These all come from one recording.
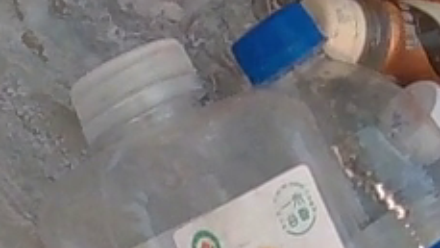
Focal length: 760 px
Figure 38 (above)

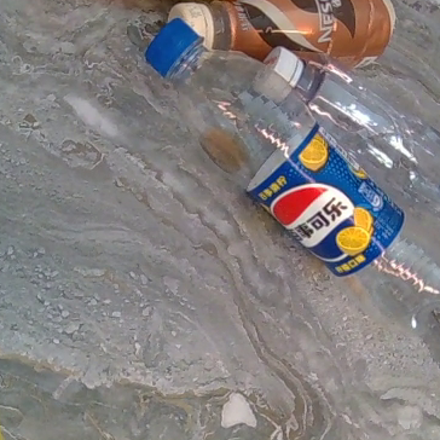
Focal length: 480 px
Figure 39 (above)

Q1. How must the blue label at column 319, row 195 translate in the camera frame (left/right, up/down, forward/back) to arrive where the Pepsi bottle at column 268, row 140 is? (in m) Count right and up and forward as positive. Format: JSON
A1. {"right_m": -0.026, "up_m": 0.032, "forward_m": 0.012}

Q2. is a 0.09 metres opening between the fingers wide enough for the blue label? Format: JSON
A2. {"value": true}

